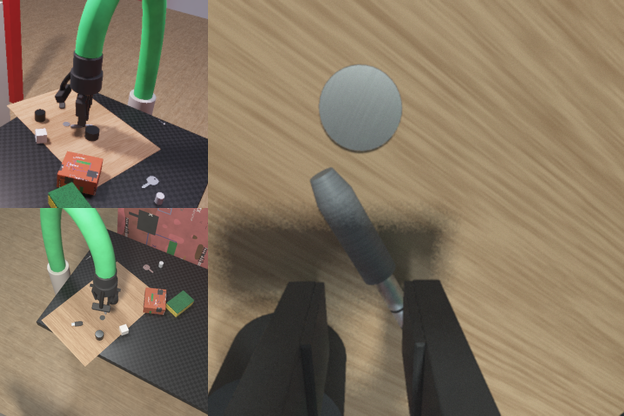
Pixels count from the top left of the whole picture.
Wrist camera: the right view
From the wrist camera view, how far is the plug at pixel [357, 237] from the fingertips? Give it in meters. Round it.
0.02

